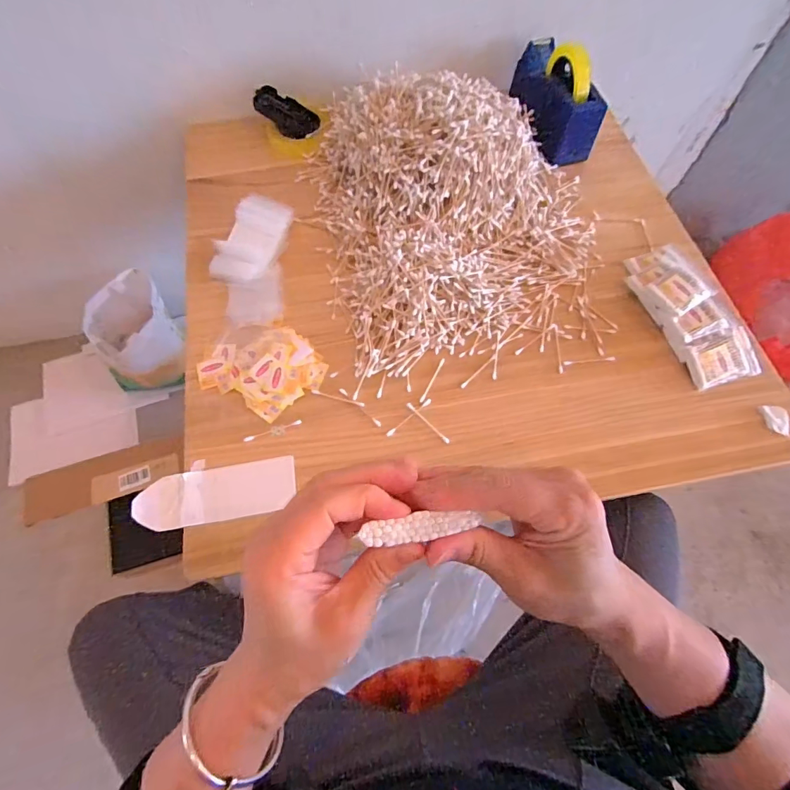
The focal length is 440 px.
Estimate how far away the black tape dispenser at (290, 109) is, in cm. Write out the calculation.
Endpoints: (254, 92), (316, 132)
Physical span ≈ 13.8 cm
Span in pixels = √((316 - 254)² + (132 - 92)²) = 74 px
Depth = focal length · physical span / span in pixels = 440 · 13.8 / 74 = 82.1 cm
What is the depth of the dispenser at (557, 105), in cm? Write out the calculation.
Endpoints: (522, 54), (590, 152)
Physical span ≈ 21.4 cm
Span in pixels = √((590 - 522)² + (152 - 54)²) = 119 px
Depth = focal length · physical span / span in pixels = 440 · 21.4 / 119 = 79.1 cm
